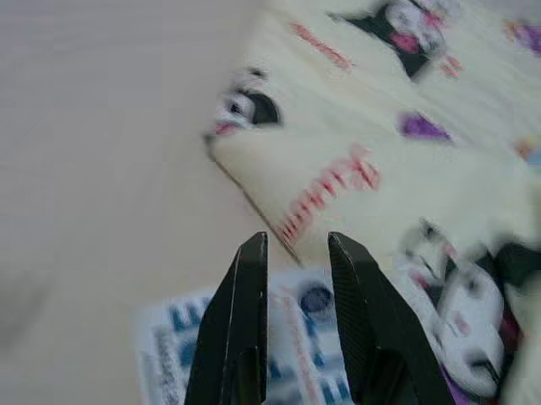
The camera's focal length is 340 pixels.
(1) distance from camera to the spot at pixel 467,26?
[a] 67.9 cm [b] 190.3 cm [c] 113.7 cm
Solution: a
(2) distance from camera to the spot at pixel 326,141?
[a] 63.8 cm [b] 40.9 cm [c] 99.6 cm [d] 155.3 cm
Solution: b
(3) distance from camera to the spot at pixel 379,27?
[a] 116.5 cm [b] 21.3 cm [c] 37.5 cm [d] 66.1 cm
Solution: d
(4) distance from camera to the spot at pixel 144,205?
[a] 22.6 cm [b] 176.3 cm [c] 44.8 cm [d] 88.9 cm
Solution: c
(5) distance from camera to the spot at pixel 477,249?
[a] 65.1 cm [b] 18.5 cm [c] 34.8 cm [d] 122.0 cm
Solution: c
